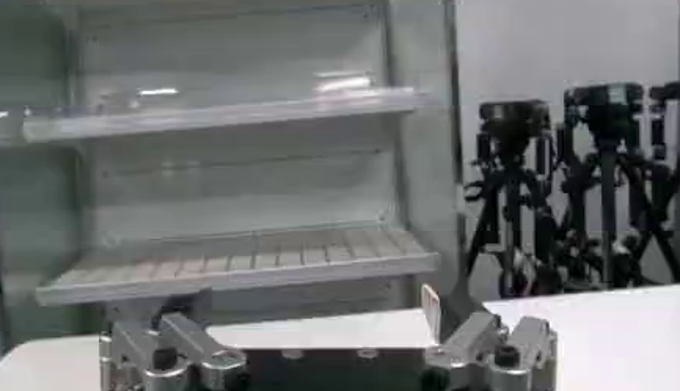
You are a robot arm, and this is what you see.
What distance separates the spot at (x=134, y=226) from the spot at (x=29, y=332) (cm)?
approx. 44cm
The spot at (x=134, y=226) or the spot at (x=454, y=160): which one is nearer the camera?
the spot at (x=454, y=160)
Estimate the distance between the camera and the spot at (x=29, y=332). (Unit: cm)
approx. 107cm
